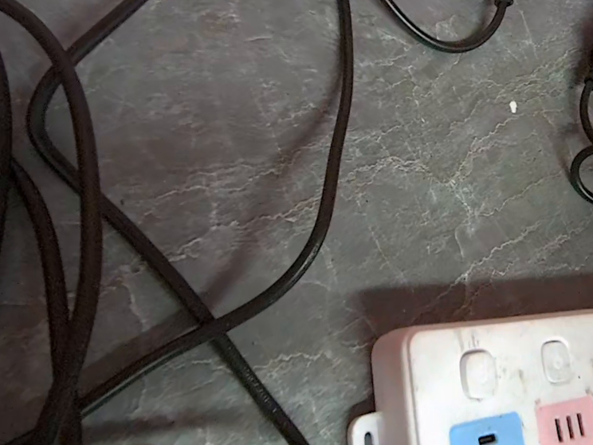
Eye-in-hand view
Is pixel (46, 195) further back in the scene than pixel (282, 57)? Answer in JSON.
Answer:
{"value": false}
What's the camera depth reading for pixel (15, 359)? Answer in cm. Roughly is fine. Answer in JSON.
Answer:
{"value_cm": 19}
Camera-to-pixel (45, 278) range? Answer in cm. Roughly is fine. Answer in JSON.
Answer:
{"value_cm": 19}
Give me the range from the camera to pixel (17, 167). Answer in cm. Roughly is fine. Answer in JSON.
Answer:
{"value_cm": 19}
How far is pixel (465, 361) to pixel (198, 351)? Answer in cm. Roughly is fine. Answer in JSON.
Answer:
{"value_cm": 9}
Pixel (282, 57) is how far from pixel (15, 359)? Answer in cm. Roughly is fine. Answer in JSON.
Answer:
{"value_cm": 14}
